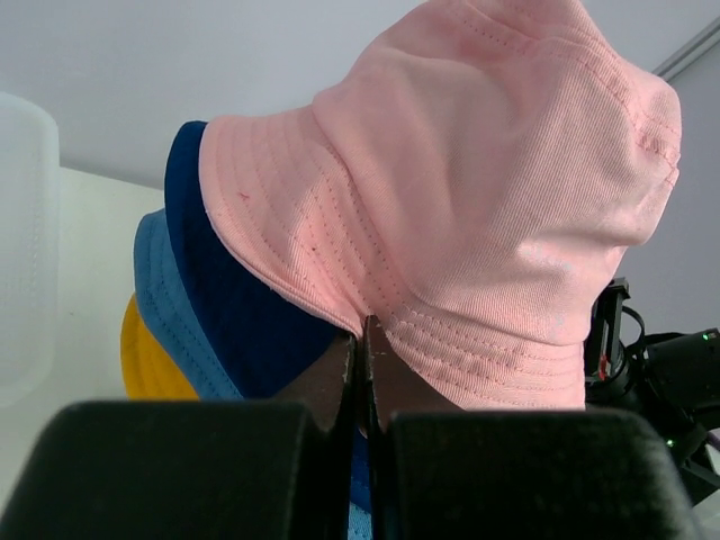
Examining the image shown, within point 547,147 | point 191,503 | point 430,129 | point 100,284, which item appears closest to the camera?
point 191,503

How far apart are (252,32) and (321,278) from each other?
1.616ft

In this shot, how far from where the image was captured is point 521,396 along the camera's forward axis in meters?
0.139

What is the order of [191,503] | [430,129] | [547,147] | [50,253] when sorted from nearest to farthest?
[191,503] < [547,147] < [430,129] < [50,253]

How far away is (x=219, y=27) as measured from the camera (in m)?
0.502

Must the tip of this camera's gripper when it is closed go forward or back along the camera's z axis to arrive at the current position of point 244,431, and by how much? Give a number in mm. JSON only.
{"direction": "back", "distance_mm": 116}

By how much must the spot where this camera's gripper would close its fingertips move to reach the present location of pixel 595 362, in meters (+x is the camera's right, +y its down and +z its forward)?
(0.173, 0.048, 0.173)

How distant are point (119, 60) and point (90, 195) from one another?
0.182m

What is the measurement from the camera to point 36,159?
47.4 cm

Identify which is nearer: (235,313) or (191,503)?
(191,503)

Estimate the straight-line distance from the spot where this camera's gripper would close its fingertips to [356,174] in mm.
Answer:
51

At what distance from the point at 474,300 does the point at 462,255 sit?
0.014m

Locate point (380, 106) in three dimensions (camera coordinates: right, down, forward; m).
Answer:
(0.006, -0.061, 0.160)

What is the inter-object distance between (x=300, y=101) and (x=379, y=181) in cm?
52.9

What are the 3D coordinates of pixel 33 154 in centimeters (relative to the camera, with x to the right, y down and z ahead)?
(-36.5, -13.1, 48.0)

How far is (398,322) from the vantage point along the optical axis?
0.452 ft

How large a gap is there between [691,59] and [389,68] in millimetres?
941

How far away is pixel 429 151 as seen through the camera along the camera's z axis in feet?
0.487

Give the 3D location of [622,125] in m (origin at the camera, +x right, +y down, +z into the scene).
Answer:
(0.077, -0.044, 0.130)

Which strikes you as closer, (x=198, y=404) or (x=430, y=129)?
(x=198, y=404)

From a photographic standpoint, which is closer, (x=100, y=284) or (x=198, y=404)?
(x=198, y=404)

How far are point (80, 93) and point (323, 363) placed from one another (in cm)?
57.5

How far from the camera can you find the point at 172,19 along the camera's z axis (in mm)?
479

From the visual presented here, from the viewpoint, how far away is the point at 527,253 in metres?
0.133

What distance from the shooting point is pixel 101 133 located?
0.566m

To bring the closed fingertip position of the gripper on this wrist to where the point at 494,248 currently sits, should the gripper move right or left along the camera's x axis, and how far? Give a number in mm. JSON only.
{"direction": "right", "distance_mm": 41}

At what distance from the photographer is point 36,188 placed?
0.452 metres
